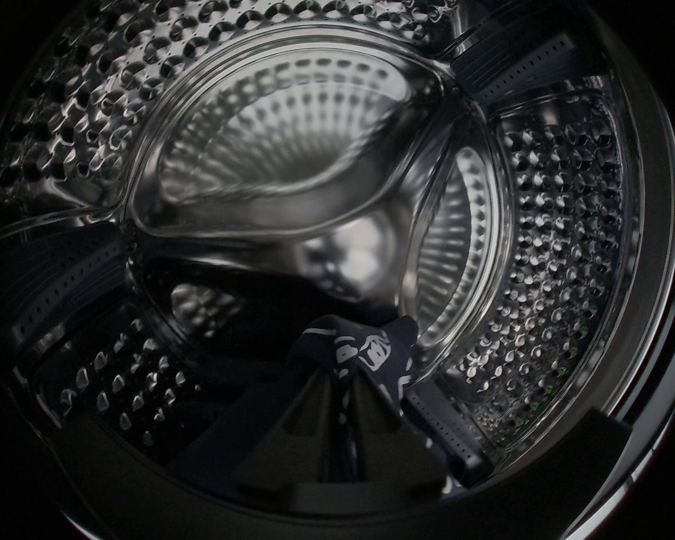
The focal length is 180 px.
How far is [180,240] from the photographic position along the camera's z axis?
5.42 inches

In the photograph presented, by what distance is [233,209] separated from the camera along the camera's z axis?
13.9 centimetres

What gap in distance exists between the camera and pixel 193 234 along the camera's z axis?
0.454ft

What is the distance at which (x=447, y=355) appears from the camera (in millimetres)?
237

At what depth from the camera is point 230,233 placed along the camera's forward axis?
0.462ft

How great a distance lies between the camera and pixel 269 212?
14.3 centimetres

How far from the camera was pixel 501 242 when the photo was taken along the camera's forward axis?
20.0cm

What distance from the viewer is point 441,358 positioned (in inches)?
9.44

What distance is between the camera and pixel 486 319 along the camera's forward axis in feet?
0.690
